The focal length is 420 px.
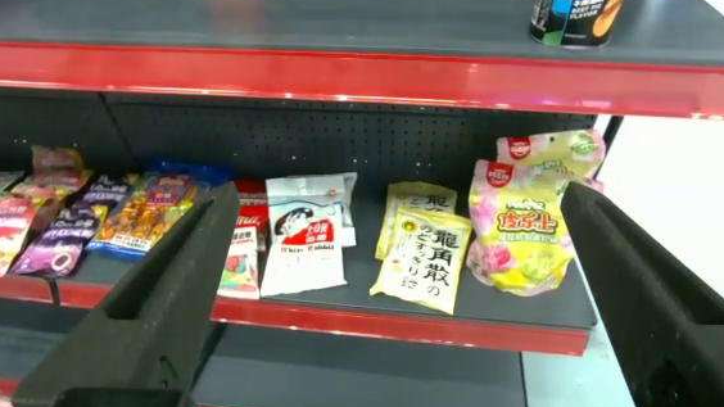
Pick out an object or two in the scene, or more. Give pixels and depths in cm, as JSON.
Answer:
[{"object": "back panel", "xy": [340, 143], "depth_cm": 80.0}]

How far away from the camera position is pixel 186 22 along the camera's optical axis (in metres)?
0.420

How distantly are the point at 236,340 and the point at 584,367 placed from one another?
0.900 meters

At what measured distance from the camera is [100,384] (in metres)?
0.066

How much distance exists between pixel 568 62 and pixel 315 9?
249mm

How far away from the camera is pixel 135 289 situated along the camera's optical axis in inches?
3.38

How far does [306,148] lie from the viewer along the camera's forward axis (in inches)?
32.38

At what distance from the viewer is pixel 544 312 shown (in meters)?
0.646

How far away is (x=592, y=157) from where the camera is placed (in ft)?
2.083

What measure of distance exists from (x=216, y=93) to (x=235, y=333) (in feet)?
2.732

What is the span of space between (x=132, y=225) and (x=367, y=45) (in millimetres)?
594

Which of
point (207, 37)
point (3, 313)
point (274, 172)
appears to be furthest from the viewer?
point (3, 313)

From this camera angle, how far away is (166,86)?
0.389m

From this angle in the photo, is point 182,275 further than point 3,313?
No

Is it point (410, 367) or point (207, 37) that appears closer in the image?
point (207, 37)

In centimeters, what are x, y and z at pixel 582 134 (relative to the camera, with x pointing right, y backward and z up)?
(33.3, -63.9, 10.4)

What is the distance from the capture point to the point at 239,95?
1.252 ft

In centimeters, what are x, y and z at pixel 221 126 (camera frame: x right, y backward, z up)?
(-26.3, -81.1, 14.5)
